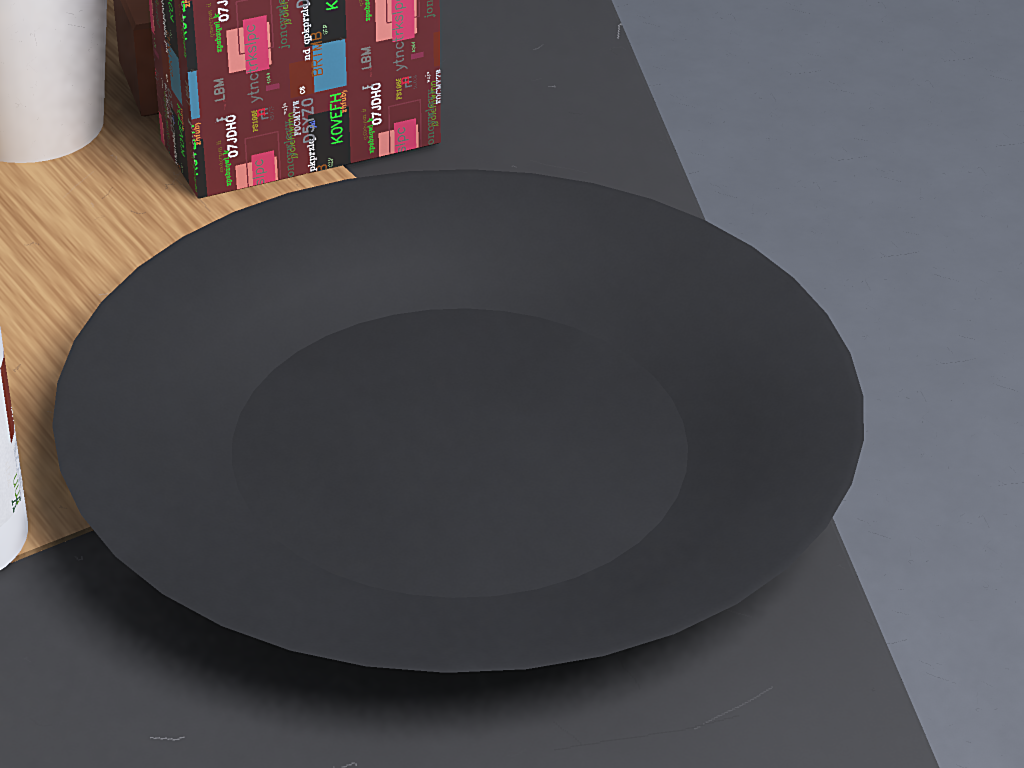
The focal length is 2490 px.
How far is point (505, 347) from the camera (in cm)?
80.2
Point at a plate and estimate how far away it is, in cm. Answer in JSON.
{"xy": [458, 420], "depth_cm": 77.2}
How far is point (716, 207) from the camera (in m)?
2.502
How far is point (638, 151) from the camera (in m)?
0.906
